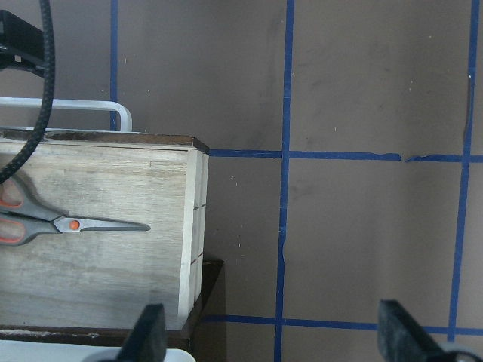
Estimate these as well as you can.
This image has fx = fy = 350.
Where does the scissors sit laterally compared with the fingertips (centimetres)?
left 25.1 cm
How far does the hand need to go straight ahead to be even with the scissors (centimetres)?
21.9 cm
